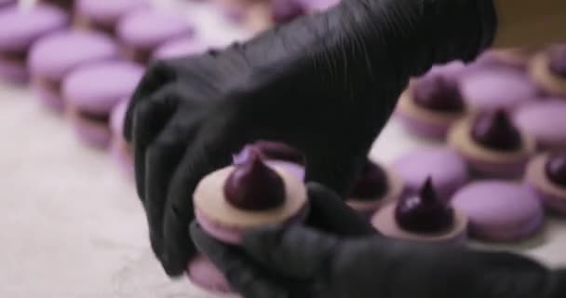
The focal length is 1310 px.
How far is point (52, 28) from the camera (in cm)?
79.9
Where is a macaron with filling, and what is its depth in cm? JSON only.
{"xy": [248, 198], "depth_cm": 52.9}
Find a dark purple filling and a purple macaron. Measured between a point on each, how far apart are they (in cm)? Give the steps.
Dark purple filling: pixel (424, 211), depth ≈ 61.9 cm
Purple macaron: pixel (500, 209), depth ≈ 65.1 cm
Gap across the image ≈ 4.1 cm
Depth gap = 65.1 - 61.9 = 3.2 cm
Total distance = √(gap across the image² + depth gap²) = √(4.1² + 3.2²) = 5.2 cm
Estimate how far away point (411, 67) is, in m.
0.594
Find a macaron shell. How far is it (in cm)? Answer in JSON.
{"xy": [399, 233], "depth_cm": 62.5}
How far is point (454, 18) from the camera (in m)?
0.592
